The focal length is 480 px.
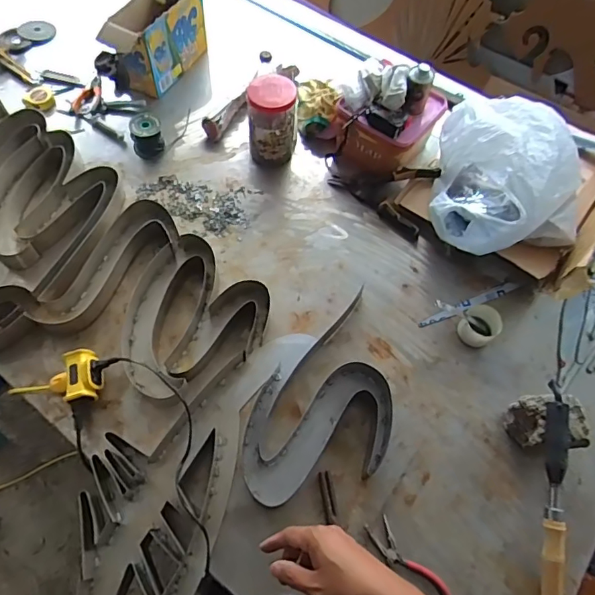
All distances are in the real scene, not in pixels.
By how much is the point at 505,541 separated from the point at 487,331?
14.05 inches

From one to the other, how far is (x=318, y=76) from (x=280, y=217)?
1.326 ft

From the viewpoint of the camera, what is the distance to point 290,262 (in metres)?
0.996

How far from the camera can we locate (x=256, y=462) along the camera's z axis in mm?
795

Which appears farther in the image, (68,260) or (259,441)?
(68,260)

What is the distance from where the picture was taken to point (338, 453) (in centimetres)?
81.2

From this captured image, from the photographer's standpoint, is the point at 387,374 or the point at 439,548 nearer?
the point at 439,548

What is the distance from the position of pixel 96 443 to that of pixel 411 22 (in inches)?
73.47

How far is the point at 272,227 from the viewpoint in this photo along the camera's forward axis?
1033 millimetres

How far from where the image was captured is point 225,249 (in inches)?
39.04

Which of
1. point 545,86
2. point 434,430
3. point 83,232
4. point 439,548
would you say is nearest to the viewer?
point 439,548

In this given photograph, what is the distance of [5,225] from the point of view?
0.980m

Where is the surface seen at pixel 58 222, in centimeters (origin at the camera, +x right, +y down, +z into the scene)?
(-48.2, -15.2, 96.6)

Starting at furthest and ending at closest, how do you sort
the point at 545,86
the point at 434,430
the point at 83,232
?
the point at 545,86
the point at 83,232
the point at 434,430

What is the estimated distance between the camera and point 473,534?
0.768 meters

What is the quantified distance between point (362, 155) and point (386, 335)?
42.2 centimetres

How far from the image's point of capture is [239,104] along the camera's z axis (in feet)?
3.820

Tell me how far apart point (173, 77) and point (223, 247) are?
20.33 inches

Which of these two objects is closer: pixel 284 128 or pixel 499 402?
pixel 499 402

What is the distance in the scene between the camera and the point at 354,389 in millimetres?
858

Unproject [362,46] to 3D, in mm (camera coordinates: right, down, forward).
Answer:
(175, -675, 1294)

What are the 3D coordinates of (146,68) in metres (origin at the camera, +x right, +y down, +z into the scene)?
(-0.350, -0.531, 1.109)

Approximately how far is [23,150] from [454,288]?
966mm
